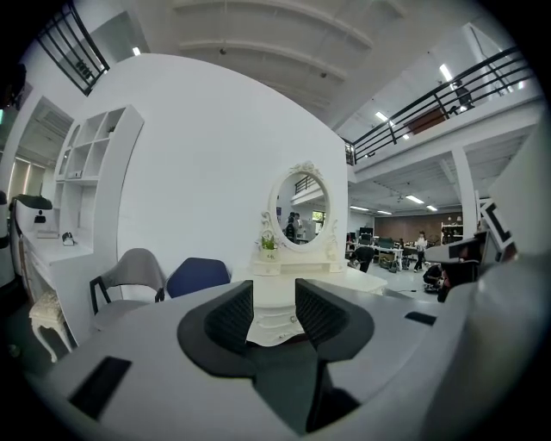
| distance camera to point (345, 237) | 44 in. |
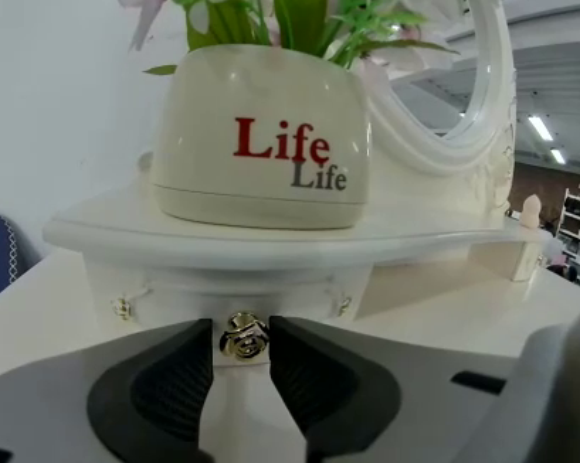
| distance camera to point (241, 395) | 4 in. |
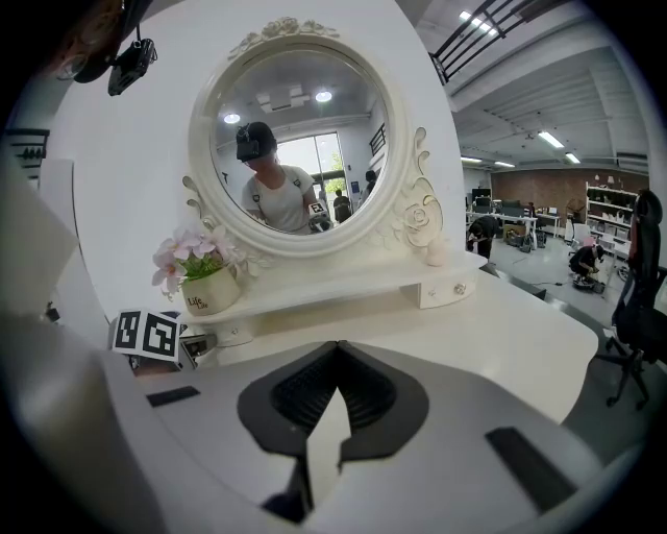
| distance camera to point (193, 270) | 9 in. |
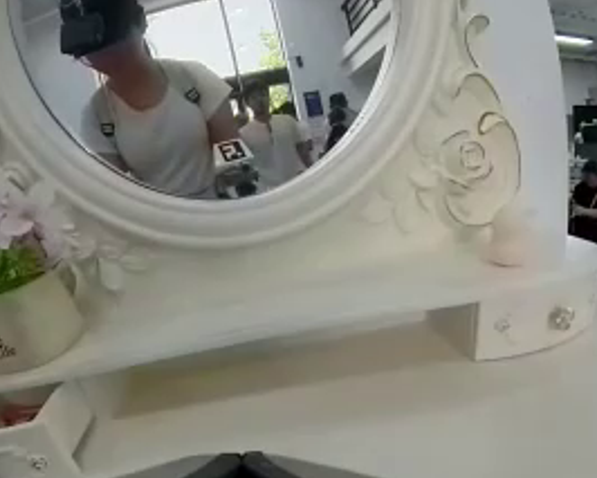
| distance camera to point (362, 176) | 14 in. |
